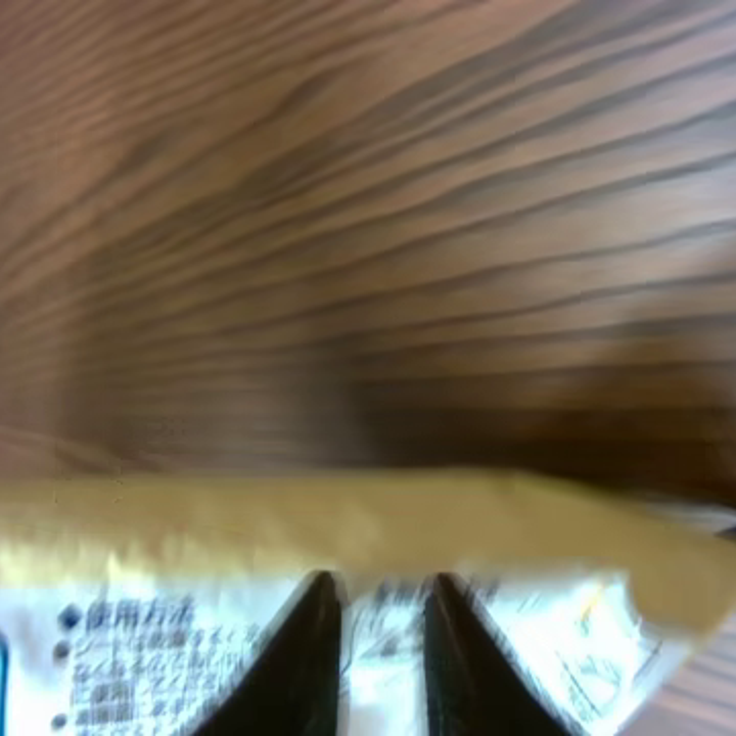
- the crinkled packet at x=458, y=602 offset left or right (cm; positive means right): 1
